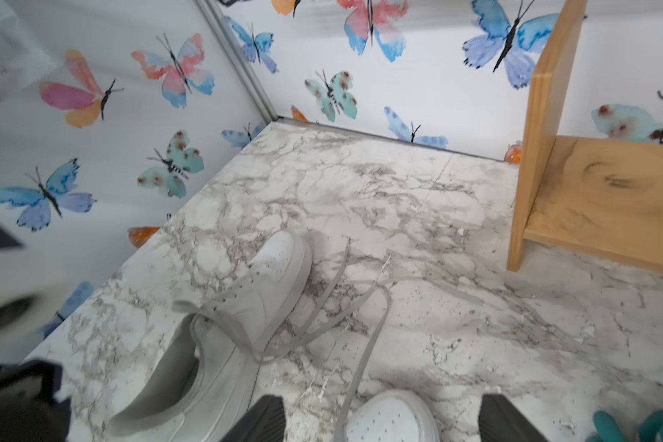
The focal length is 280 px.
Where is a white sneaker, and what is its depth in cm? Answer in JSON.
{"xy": [192, 400], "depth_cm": 27.6}
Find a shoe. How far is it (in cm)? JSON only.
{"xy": [392, 434], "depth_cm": 24.1}
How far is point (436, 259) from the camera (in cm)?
38.7
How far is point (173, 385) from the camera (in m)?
0.29
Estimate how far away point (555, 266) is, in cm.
33.8
